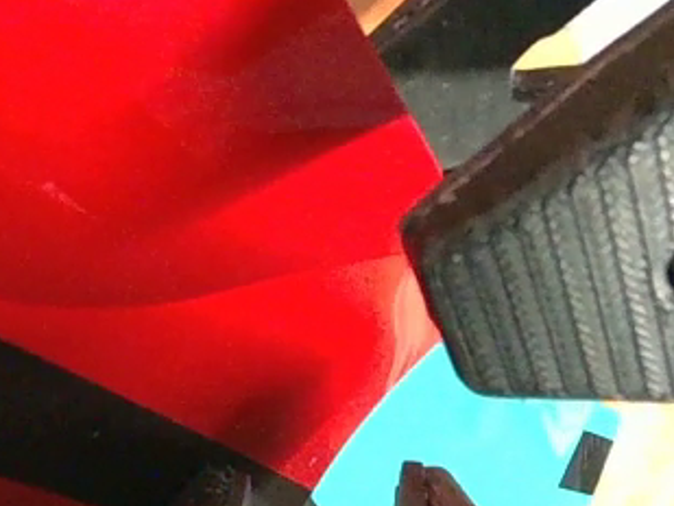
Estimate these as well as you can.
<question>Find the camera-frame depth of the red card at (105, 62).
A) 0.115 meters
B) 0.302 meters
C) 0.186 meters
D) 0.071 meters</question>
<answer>D</answer>
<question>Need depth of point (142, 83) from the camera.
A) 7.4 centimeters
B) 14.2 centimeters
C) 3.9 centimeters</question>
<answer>A</answer>
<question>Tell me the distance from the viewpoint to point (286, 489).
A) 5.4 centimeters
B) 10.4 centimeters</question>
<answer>B</answer>
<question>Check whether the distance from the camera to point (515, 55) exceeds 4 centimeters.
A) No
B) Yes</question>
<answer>B</answer>
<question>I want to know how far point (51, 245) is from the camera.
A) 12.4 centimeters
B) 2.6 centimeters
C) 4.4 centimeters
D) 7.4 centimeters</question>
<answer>D</answer>
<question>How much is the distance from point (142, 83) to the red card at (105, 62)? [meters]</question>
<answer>0.004 meters</answer>
